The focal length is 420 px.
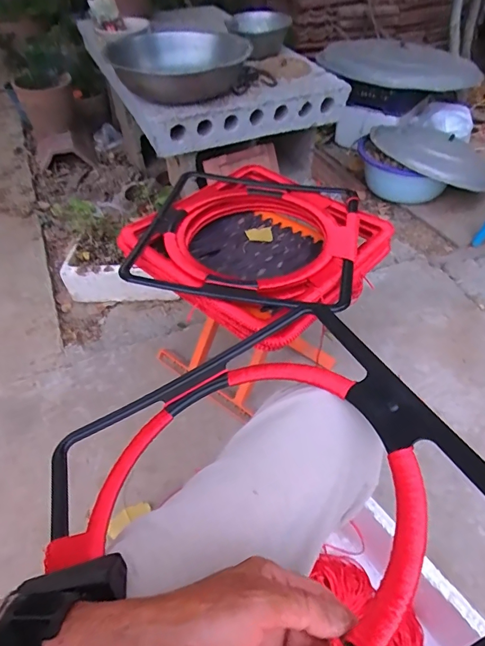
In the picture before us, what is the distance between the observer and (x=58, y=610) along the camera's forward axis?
241mm

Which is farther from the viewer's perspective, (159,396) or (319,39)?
(319,39)

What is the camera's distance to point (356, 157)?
5.240ft

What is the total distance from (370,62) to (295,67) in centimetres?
62.8

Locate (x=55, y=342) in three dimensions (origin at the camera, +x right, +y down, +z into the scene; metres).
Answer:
(-0.458, 0.049, 1.034)

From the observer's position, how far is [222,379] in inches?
17.02

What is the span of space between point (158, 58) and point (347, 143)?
37.46 inches

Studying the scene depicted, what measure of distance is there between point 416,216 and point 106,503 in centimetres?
136.5

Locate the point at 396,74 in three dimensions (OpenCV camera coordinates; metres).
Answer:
(0.537, -0.864, 1.464)

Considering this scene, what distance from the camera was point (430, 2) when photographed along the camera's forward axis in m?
2.149

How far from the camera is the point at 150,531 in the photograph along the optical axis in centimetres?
33.4

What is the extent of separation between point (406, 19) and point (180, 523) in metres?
2.672

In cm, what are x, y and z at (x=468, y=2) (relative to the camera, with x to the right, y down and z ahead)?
(102.4, -145.0, 190.5)

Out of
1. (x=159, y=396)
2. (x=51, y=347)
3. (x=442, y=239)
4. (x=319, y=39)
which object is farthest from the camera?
(x=319, y=39)

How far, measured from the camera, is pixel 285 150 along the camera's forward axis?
1.081 metres

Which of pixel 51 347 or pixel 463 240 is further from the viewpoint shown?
pixel 463 240

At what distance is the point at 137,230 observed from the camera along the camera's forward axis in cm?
68.2

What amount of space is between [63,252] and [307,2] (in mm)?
1627

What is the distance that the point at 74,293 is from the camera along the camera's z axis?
1.112 meters

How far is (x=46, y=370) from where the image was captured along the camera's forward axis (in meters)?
0.957

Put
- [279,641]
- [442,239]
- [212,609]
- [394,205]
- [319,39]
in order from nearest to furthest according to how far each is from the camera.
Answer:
[212,609] < [279,641] < [442,239] < [394,205] < [319,39]

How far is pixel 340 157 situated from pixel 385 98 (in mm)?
239

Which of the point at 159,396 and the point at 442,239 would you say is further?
the point at 442,239
